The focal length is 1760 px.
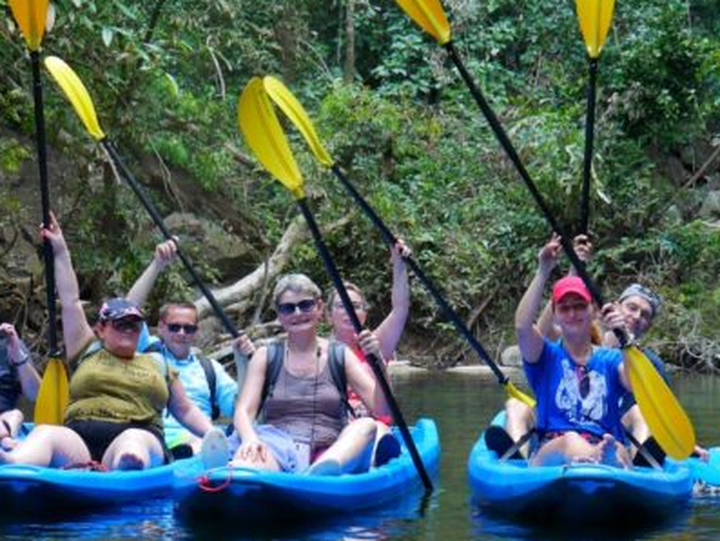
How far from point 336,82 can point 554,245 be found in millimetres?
10213

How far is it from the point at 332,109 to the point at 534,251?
2.49 metres

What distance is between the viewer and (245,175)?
15.3 meters

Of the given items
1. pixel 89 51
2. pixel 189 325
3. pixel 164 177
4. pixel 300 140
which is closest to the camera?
pixel 189 325

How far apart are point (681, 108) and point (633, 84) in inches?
23.6

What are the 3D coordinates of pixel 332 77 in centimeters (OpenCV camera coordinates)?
(-27, -193, 1754)

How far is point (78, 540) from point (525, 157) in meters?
11.6

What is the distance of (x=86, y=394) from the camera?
610 centimetres

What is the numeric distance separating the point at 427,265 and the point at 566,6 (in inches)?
154

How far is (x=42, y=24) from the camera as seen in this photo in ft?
21.7

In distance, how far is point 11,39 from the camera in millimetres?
9908

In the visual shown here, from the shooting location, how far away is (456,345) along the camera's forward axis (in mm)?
17178

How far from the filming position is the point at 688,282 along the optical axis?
16.9m

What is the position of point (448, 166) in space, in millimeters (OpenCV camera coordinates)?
(852, -1000, 16860)

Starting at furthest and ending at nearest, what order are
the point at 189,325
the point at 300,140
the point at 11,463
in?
the point at 300,140, the point at 189,325, the point at 11,463

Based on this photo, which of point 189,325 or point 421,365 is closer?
point 189,325

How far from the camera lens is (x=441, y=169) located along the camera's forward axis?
16.8m

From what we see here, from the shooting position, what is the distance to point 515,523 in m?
5.60

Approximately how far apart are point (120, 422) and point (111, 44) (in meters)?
4.28

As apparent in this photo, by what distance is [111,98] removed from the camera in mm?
12174

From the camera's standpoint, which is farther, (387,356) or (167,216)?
(167,216)

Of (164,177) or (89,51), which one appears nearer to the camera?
(89,51)

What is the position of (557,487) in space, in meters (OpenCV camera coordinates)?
(0.60, 0.66, 5.37)
